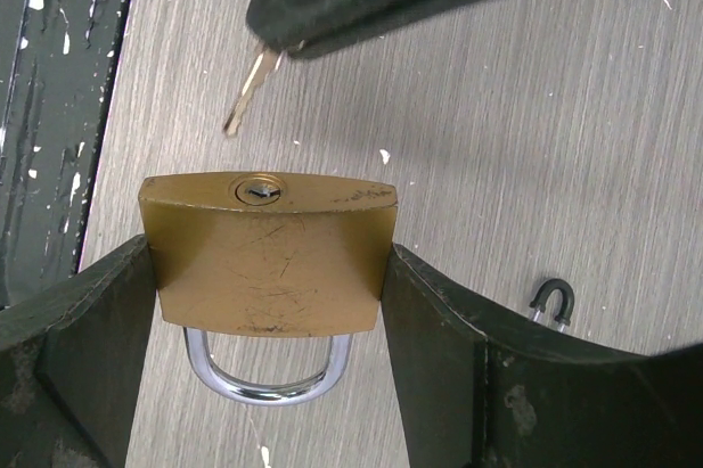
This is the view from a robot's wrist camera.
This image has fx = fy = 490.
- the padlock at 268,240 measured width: 6 cm.
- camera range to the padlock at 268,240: 13 cm.
